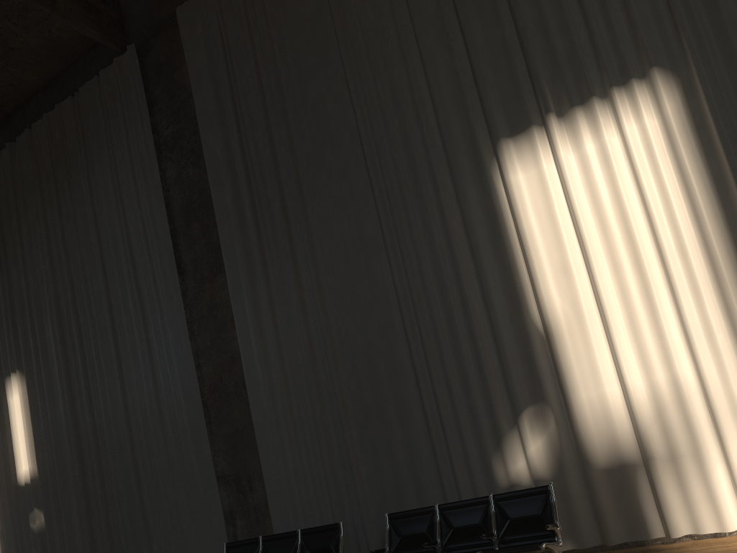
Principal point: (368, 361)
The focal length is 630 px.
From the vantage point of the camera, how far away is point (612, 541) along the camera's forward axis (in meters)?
6.15

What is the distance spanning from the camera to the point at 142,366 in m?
9.78

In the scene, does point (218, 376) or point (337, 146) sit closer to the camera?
point (337, 146)

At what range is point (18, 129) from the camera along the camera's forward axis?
12043 mm

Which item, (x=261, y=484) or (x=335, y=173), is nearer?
(x=335, y=173)

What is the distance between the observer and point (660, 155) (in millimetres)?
6068

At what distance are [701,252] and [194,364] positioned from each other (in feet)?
22.3

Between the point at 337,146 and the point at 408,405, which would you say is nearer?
the point at 408,405

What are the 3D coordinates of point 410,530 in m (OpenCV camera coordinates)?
(0.43, 1.72, 6.48)

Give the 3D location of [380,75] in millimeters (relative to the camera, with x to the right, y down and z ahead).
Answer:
(145, -3493, 7705)

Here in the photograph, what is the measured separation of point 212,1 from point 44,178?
456cm

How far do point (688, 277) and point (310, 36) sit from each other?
5.64 metres

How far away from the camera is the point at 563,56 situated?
6571 mm

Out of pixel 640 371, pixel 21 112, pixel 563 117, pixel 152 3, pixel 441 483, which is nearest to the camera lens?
pixel 640 371

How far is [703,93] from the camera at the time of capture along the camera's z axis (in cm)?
583

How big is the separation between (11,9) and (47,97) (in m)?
1.95

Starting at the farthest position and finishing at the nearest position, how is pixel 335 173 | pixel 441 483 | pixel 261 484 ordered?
1. pixel 261 484
2. pixel 335 173
3. pixel 441 483

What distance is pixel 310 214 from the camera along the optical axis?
824 cm

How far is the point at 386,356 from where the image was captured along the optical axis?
759 cm

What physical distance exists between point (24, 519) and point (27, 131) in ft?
23.1

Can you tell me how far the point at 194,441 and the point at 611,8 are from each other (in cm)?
738

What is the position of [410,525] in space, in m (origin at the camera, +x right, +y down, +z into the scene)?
(0.43, 1.68, 6.49)

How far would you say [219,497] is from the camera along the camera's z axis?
29.4 ft
